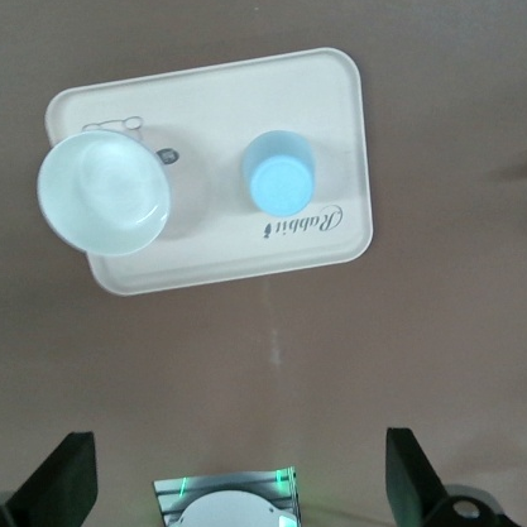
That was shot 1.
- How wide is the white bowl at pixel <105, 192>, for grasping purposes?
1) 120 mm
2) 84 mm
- 1)
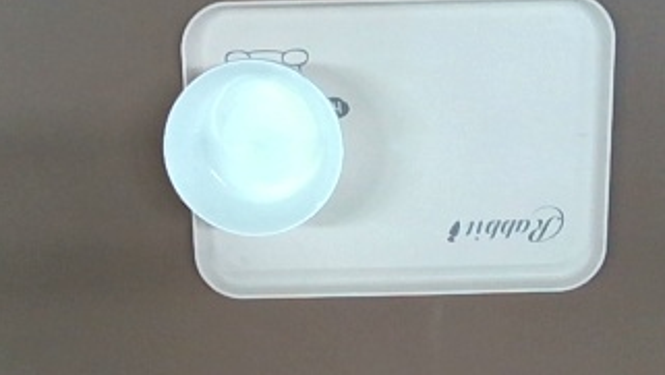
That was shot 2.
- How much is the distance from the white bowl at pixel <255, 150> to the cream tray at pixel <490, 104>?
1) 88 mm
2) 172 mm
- 2)
